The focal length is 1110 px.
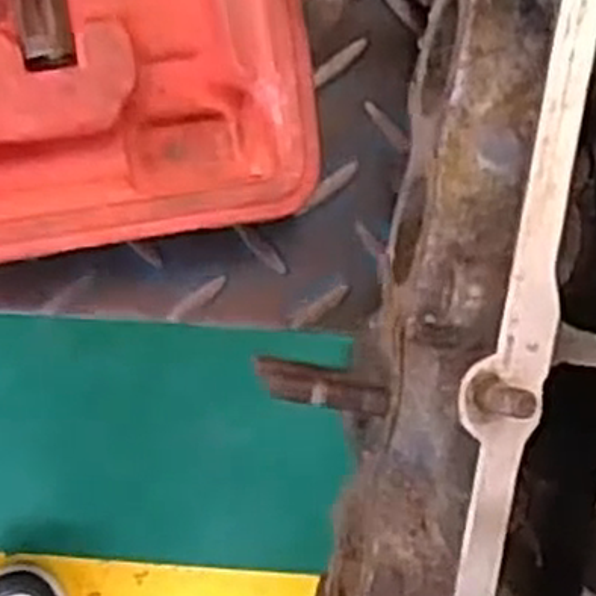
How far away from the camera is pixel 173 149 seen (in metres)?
0.349

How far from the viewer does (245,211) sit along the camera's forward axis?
32.7 cm

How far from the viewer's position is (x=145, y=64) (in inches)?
13.33

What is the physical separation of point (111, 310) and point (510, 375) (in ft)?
0.518

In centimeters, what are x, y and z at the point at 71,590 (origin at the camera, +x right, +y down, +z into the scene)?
(-21.4, 27.6, 101.8)

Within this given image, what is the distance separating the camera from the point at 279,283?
35.7 cm

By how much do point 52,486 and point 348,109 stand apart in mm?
774

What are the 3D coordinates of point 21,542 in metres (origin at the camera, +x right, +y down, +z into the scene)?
(-0.270, 0.238, 1.055)

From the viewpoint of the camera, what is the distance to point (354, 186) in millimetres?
362

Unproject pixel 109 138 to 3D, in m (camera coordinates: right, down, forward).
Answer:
(-0.057, -0.048, 0.338)

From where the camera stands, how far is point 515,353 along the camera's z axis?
0.230 m

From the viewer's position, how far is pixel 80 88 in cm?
31.9

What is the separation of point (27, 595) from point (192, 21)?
0.771 metres

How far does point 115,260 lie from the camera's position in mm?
351

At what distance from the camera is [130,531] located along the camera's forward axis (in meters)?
1.061
